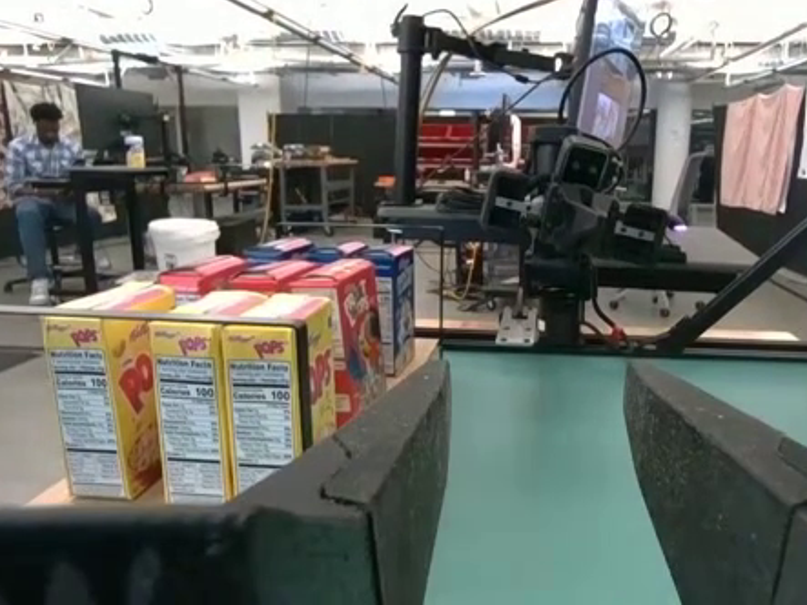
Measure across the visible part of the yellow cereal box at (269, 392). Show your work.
Physical span ≈ 6.5 cm
Edge pixels: (230, 394), (334, 390)
Apparent span = √((334 − 230)² + (394 − 390)²) = 104 px
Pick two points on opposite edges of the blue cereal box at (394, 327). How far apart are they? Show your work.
Physical span ≈ 12.8 cm
Edge pixels: (387, 246), (398, 373)
Apparent span = √((398 − 387)² + (373 − 246)²) = 127 px
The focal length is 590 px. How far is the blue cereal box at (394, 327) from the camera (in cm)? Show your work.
Distance = focal length × physical span / apparent span = 590 × 12.8 / 127 = 59.5 cm
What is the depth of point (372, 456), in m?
0.069
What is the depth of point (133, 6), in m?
4.920
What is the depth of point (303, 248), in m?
0.608
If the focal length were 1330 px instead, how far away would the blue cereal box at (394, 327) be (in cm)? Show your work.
Distance = focal length × physical span / apparent span = 1330 × 12.8 / 127 = 134.0 cm
